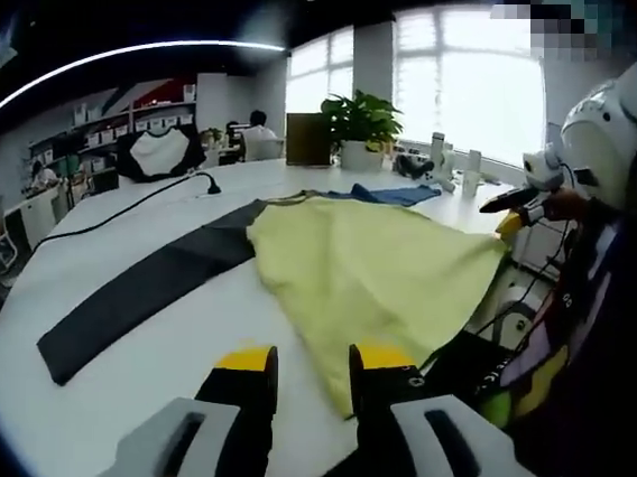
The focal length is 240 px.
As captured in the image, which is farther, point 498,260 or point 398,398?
point 498,260

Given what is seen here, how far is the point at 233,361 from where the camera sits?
0.09 m

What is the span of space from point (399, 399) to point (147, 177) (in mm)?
1173

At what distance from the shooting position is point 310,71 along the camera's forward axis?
3280mm

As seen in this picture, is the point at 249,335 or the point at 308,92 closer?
the point at 249,335

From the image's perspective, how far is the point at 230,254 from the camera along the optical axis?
27.7 centimetres

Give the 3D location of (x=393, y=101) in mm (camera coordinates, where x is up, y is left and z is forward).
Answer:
(1610, -875, 2329)

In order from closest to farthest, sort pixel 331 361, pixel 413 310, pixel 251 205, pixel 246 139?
pixel 331 361
pixel 413 310
pixel 251 205
pixel 246 139

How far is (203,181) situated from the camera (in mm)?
729

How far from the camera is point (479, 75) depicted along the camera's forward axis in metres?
1.48

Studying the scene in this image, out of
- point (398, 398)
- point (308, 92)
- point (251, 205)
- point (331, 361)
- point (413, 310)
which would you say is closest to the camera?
point (398, 398)

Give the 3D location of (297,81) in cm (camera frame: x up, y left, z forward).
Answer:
(284.8, 36.9, 356.6)

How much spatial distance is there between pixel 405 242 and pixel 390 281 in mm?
114

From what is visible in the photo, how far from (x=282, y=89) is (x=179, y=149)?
3.84 meters

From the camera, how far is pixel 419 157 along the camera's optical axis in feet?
3.22

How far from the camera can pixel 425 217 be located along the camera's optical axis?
1.425 feet

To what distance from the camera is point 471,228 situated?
0.41 m

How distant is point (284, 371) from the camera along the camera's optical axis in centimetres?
14.3

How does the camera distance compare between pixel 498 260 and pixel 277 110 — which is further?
pixel 277 110

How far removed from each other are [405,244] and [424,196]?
0.35 m

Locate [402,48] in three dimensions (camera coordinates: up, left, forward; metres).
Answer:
(2.260, -0.996, 1.988)

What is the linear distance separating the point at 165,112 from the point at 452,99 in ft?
16.36

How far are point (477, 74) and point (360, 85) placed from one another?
5.064 feet
